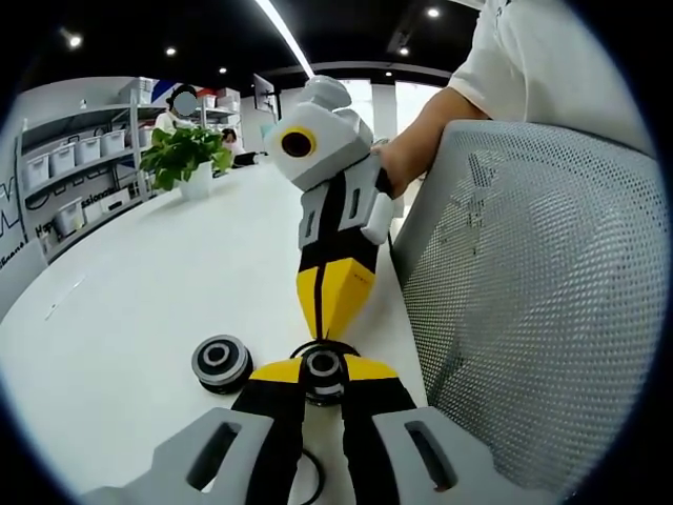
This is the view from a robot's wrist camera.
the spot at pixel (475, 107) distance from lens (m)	0.220
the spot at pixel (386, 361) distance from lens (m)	0.141
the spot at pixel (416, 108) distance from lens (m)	4.199
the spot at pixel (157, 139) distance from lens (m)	0.542
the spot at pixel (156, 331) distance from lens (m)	0.160
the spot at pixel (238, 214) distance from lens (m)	0.460
